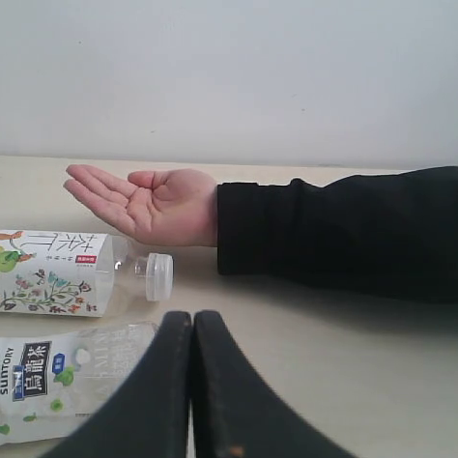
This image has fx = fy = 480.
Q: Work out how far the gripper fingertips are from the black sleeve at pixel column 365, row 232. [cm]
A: Roughly 26.7 cm.
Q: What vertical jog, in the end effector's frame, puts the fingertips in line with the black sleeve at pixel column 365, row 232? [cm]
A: 6.5 cm down.
